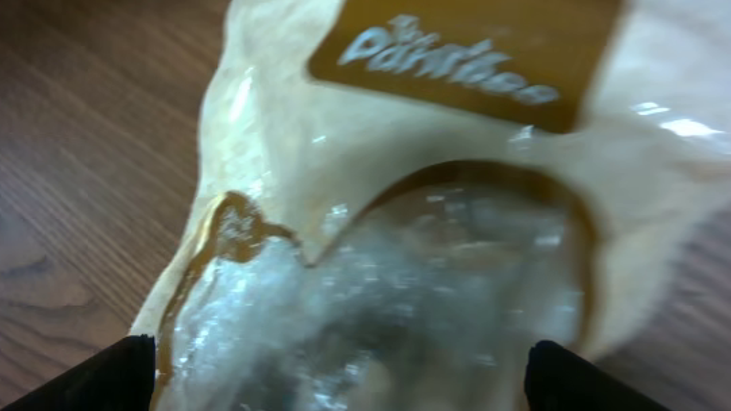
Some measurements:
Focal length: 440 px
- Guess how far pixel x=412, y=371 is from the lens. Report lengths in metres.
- About 0.126 metres from the camera.
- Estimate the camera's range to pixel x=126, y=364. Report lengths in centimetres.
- 8.2 centimetres.
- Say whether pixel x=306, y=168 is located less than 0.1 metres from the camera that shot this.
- nope
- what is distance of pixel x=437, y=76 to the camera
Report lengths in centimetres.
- 11.7 centimetres or so.
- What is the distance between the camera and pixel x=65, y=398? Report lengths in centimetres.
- Roughly 6.5 centimetres.
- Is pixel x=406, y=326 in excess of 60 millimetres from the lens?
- yep
